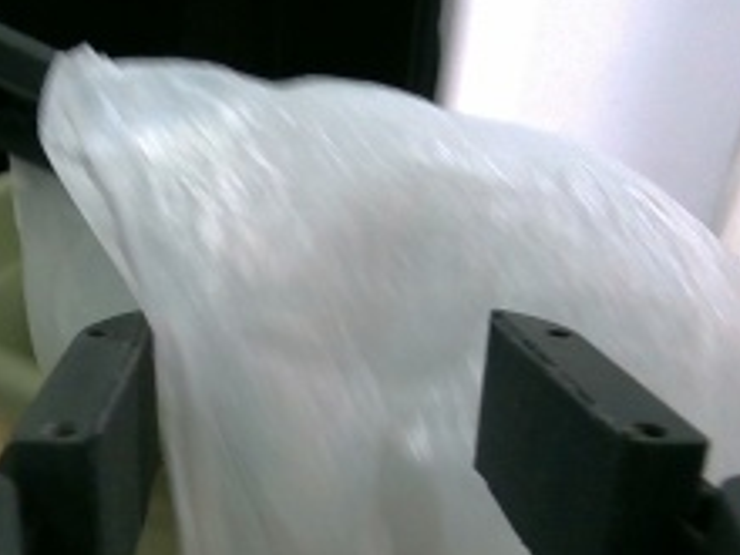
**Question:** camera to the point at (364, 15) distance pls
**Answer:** 1.51 metres.

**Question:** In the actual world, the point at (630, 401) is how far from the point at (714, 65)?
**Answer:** 1.80 metres.

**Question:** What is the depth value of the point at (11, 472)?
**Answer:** 0.06 metres.

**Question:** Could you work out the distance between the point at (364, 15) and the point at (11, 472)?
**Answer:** 1.54 metres.

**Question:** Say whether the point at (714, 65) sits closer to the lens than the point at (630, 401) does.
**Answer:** No.

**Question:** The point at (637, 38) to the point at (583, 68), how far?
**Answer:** 0.12 metres.

